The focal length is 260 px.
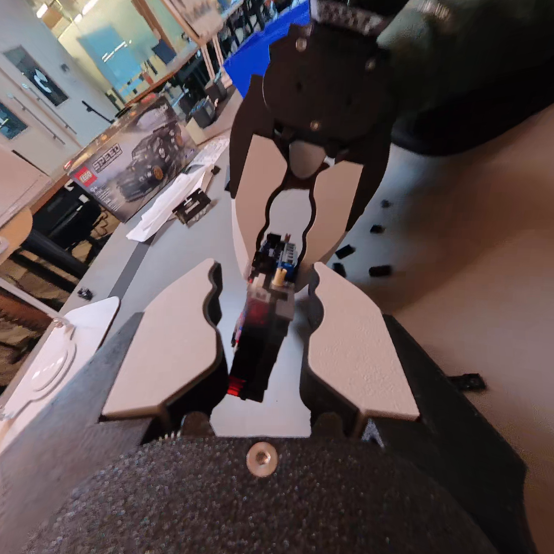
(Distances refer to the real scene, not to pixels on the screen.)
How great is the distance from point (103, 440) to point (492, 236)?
0.837 ft

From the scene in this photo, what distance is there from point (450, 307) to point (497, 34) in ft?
0.680

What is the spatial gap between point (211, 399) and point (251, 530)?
35 mm

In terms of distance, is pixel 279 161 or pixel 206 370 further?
pixel 279 161

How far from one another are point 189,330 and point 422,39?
25.6 centimetres

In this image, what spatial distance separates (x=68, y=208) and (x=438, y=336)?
7.391 ft

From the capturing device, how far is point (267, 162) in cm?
16.2

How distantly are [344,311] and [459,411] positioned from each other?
0.041 metres

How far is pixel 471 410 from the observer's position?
6.3 cm

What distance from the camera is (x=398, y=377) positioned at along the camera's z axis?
7.1cm

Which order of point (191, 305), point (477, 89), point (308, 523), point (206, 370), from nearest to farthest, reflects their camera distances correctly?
point (308, 523), point (206, 370), point (191, 305), point (477, 89)

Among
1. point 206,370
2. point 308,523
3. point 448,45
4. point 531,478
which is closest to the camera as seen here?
point 308,523

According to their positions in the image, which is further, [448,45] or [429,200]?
[429,200]

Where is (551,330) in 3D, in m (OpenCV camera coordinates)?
(0.156, 0.031, 0.153)

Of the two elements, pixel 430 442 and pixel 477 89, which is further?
pixel 477 89

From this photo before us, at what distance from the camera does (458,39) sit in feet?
0.650

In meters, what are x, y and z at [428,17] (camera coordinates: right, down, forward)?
(0.106, -0.184, 0.192)

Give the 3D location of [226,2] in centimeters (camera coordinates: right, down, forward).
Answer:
(-93.9, -490.2, 467.5)

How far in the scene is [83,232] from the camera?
1.980 m

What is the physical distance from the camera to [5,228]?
0.978 feet

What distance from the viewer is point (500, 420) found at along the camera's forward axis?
139 mm

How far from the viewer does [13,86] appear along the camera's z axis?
3803mm

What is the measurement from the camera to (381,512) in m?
0.043
